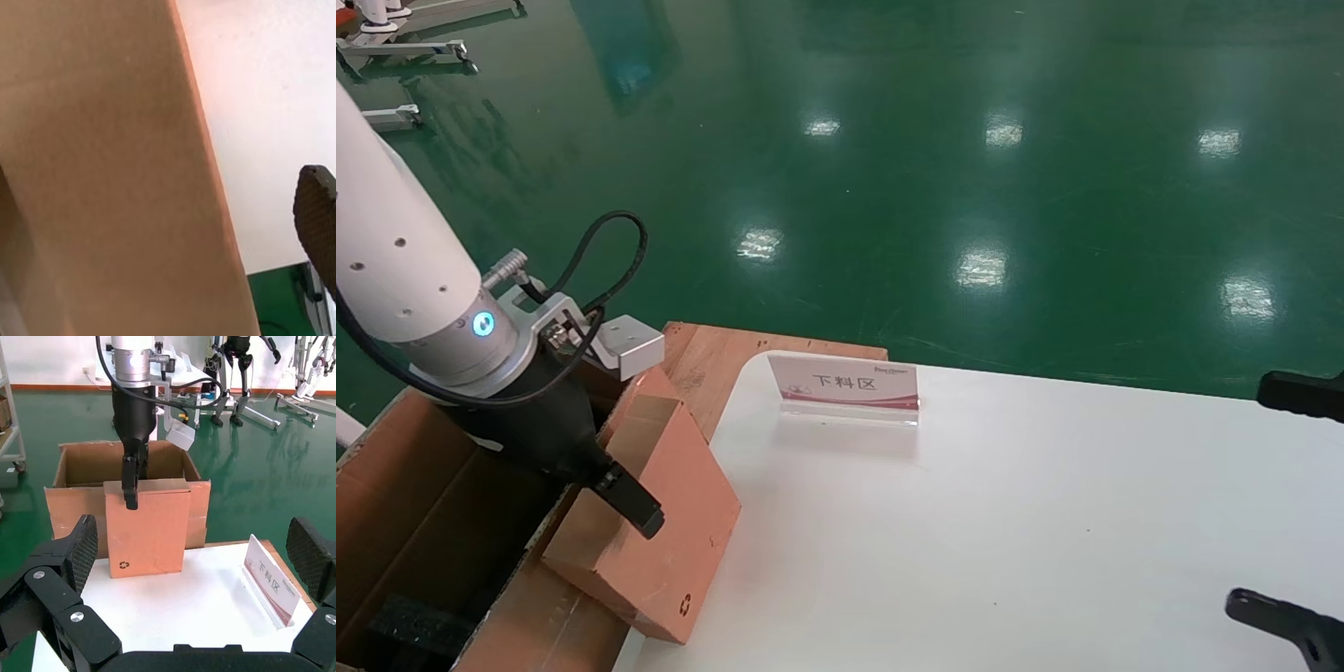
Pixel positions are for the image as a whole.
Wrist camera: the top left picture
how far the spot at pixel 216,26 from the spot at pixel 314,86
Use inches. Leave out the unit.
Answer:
3.2
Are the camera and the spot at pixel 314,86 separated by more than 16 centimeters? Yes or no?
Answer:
yes
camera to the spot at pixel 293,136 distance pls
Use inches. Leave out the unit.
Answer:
15.5
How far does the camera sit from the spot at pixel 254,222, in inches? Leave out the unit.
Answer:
17.4
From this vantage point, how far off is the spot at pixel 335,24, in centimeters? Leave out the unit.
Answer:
34.8
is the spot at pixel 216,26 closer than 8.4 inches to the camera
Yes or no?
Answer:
no
